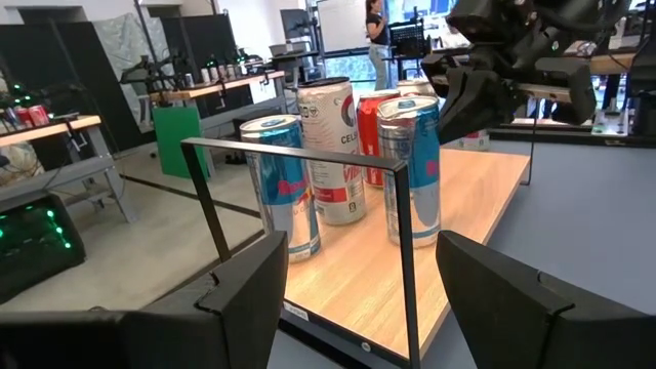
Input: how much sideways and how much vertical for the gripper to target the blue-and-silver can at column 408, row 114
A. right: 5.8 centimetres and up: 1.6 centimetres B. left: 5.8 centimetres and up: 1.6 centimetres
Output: A. right: 5.8 centimetres and up: 1.6 centimetres
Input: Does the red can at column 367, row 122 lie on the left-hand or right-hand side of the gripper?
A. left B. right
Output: B. right
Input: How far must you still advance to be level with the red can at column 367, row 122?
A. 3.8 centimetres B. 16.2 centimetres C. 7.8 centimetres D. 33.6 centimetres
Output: D. 33.6 centimetres
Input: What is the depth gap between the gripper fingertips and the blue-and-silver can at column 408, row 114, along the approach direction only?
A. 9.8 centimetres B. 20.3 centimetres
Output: B. 20.3 centimetres
